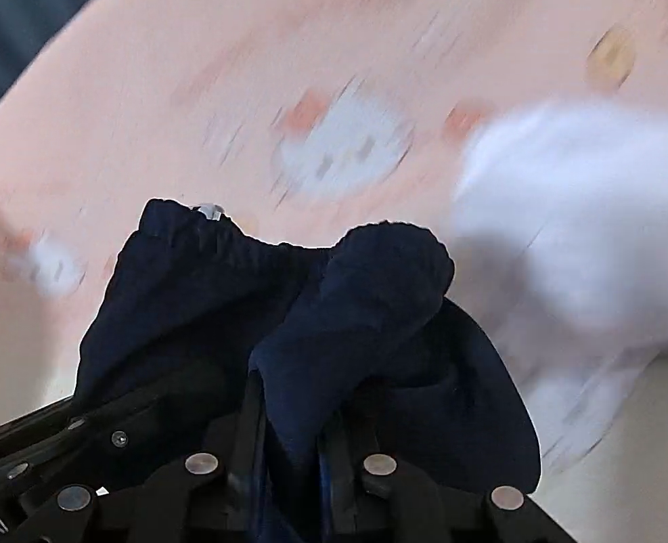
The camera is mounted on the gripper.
Distance of the surface at column 107, row 40 relative to the pink-and-cream cartoon bedspread seen at column 356, row 40? -> Approx. 30.4 cm.
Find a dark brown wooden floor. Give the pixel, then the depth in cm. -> Not in this picture.
Please estimate how far the surface at column 80, row 137 lies from the surface at column 162, row 110. -> Approx. 14.3 cm.
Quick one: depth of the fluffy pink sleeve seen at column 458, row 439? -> Not visible.
Could you check if the surface at column 54, row 316 is closer to the camera than 30 cm? -> No.
